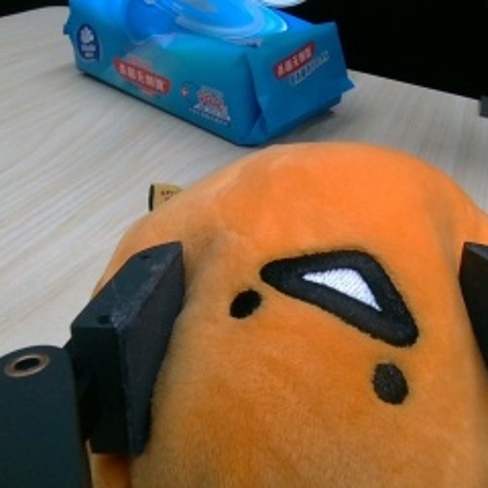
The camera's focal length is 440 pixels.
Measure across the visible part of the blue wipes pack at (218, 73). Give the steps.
Actual size ≈ 20.7 cm
Edge pixels: (88, 73), (346, 73)
Size in pixels = 346 - 88 = 258 px
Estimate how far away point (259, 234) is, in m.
0.09
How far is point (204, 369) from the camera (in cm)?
7.8
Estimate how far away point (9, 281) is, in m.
0.20
